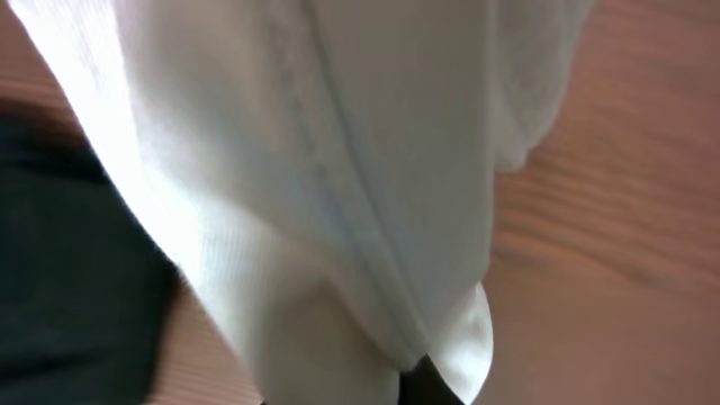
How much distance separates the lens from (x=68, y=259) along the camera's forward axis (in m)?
0.244

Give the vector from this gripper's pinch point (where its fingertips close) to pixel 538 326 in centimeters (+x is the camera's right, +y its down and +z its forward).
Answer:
(11.7, 4.8, 14.4)

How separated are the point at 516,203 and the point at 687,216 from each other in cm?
11.6

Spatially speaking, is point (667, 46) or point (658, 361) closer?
point (658, 361)

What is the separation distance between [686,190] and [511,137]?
0.122m

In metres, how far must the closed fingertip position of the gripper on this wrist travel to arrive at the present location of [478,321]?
0.169

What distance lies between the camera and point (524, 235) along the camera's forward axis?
0.246m

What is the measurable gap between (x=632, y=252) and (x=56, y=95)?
42.2cm

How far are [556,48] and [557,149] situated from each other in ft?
0.245

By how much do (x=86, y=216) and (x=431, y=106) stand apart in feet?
0.803

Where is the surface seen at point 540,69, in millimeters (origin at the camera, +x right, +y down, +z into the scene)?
(129, -97, 263)

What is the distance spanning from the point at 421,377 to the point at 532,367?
217mm

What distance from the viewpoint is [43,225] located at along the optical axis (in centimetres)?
24.6

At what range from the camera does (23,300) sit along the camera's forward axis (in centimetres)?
24.2

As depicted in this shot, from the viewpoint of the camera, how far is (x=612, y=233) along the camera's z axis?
245 millimetres

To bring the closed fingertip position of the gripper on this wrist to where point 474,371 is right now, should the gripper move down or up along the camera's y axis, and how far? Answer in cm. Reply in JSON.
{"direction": "down", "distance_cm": 7.3}

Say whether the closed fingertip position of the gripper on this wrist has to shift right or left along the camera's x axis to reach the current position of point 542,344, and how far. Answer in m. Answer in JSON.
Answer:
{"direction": "right", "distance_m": 0.119}

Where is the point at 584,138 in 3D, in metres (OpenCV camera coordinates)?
(0.154, -0.045, 0.253)

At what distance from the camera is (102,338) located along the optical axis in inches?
9.44

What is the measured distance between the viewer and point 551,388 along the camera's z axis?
0.235 m

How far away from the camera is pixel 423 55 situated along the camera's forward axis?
0.242 meters

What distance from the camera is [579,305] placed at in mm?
241

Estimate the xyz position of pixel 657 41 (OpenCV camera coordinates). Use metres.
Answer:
(0.211, -0.116, 0.259)

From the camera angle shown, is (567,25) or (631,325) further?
(567,25)
